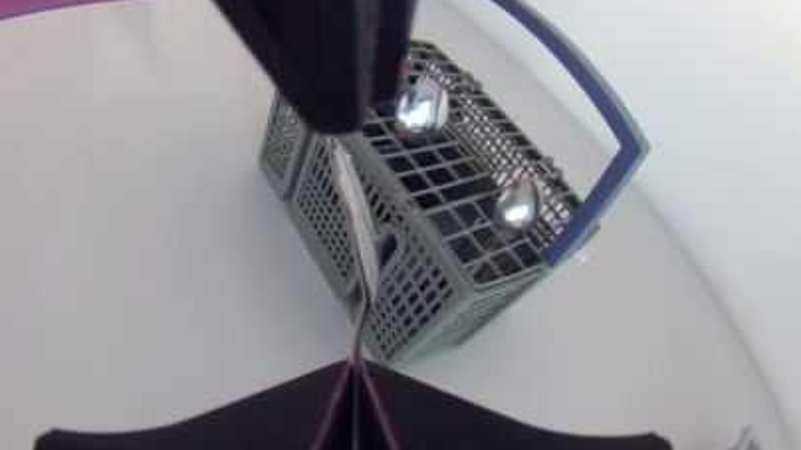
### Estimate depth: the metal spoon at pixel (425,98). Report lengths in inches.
10.1

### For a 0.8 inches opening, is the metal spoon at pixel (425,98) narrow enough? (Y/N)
N

